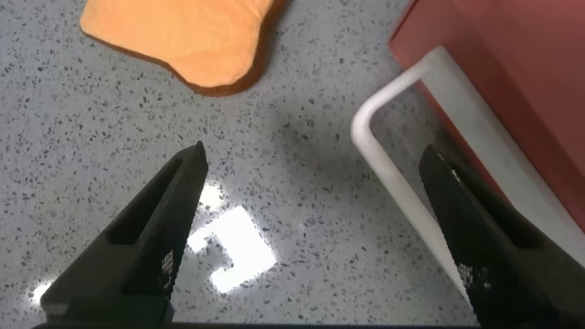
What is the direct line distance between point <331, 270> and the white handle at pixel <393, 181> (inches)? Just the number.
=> 3.2
